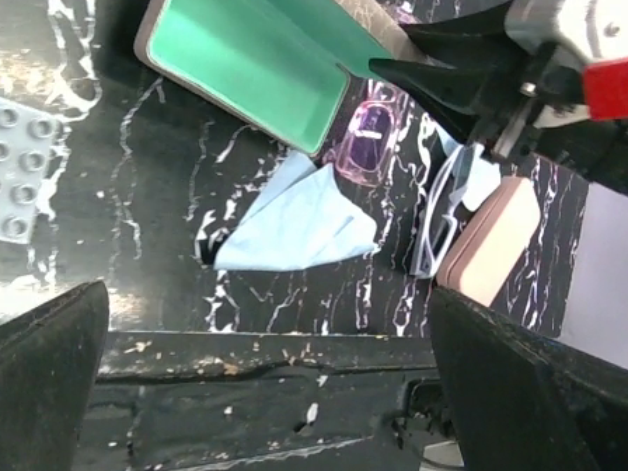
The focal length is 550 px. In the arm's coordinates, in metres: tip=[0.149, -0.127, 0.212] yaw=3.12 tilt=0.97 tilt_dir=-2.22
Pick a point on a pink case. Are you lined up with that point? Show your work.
Pink case: pixel (475, 267)
Going straight down, the gripper lands at: (30, 225)
Gap right in the picture ≈ 0.407 m
Gap up in the picture ≈ -0.068 m
Picture right, in the arm's axes = (cos(yaw), sin(yaw)) = (cos(3.12), sin(3.12)) = (-1.000, 0.022)
Picture up, in the arm's axes = (-sin(yaw), cos(yaw)) = (-0.022, -1.000)
Move = gap right · picture right + gap up · picture up = 0.407 · (-1.000, 0.022) + (-0.068) · (-0.022, -1.000) = (-0.406, 0.077) m
Target = tip + move = (0.149, -0.127) + (-0.406, 0.077) = (-0.257, -0.050) m
Distance to move = √((-0.406)² + 0.077²) = 0.413 m
Lined up (within 0.02 m)? 0.413 ≥ 0.02, so no
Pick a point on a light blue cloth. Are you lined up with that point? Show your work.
Light blue cloth: pixel (299, 227)
Going straight down, the gripper lands at: (30, 225)
Gap right in the picture ≈ 0.193 m
Gap up in the picture ≈ -0.015 m
Picture right, in the arm's axes = (cos(yaw), sin(yaw)) = (cos(3.12), sin(3.12)) = (-1.000, 0.022)
Picture up, in the arm's axes = (-sin(yaw), cos(yaw)) = (-0.022, -1.000)
Move = gap right · picture right + gap up · picture up = 0.193 · (-1.000, 0.022) + (-0.015) · (-0.022, -1.000) = (-0.193, 0.019) m
Target = tip + move = (0.149, -0.127) + (-0.193, 0.019) = (-0.044, -0.108) m
Distance to move = √((-0.193)² + 0.019²) = 0.194 m
Lined up (within 0.02 m)? 0.194 ≥ 0.02, so no
